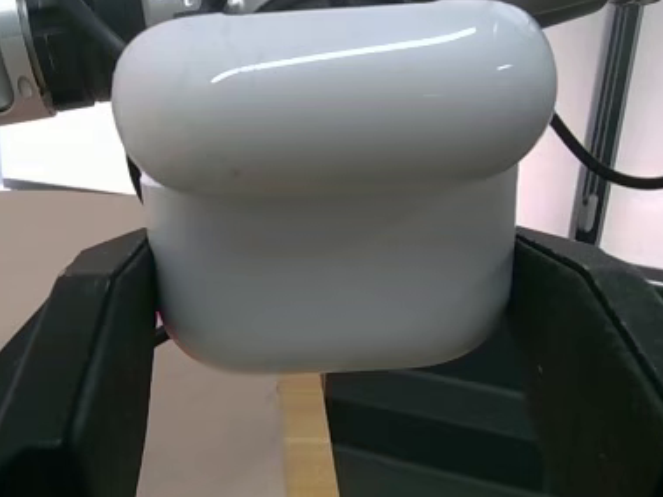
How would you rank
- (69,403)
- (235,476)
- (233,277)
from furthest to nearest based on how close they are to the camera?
(235,476) → (233,277) → (69,403)

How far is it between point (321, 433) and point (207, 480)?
0.063 meters

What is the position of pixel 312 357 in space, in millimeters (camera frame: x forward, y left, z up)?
(96, 3, -15)

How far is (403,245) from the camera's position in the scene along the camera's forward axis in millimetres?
90

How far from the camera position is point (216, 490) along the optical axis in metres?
0.305

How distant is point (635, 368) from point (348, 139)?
0.037 metres

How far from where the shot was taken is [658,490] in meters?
0.066

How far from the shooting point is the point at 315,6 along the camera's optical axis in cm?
21.6

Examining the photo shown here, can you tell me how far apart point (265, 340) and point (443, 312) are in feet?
0.080

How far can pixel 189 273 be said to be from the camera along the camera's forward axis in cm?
9.0

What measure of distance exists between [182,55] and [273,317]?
0.121 ft

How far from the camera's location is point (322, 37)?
7.6 cm

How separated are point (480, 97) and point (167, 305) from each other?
5.0 cm

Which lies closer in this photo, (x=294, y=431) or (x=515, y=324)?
(x=515, y=324)

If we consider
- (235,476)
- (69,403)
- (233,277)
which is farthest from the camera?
(235,476)

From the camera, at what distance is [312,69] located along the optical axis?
2.94 inches

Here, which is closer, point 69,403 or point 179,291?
point 69,403

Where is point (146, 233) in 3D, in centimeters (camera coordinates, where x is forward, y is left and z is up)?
(9.9, 2.7, 0.2)

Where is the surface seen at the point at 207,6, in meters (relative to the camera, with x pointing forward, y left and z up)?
(0.230, 0.043, 0.084)

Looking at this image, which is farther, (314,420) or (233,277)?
(314,420)

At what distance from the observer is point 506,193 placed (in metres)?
0.090

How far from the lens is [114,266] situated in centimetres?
8.5
